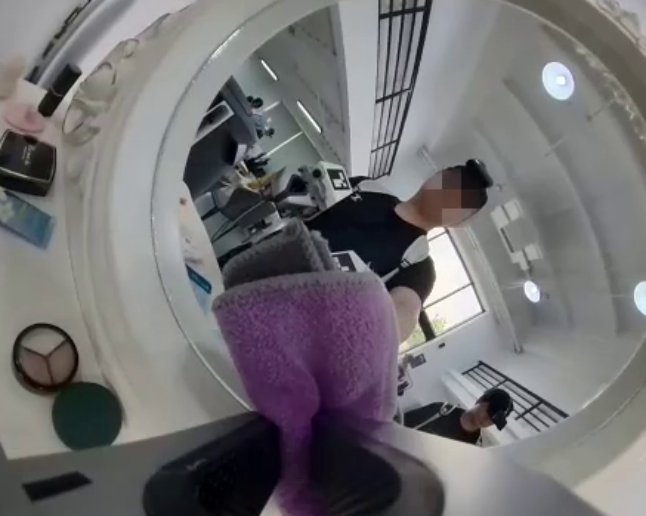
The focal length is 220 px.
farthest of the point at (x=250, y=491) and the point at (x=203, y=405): point at (x=203, y=405)
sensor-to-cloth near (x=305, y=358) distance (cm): 8.8
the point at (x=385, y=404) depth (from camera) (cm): 9.0
